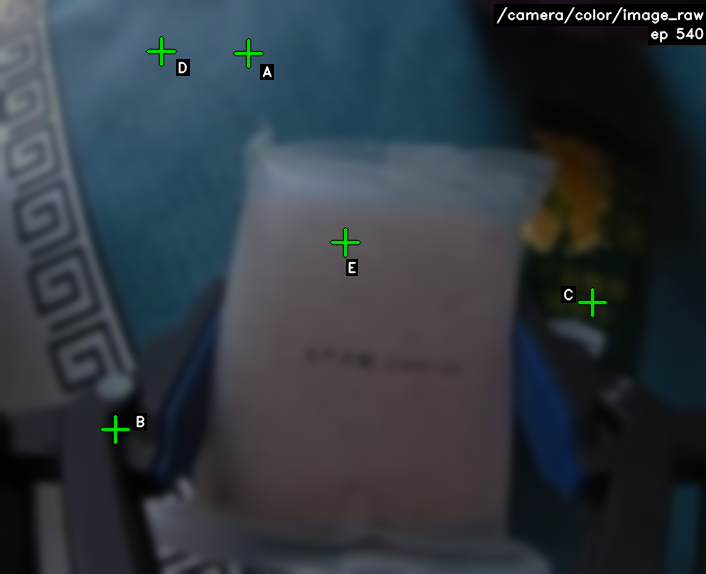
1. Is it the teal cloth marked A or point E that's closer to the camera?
Point E is closer.
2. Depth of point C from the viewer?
I'd estimate 147 mm.
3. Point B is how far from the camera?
Close to 75 mm.
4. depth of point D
About 165 mm from the camera.
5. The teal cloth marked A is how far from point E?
About 103 mm.
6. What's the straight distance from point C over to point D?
I'd say 177 mm.
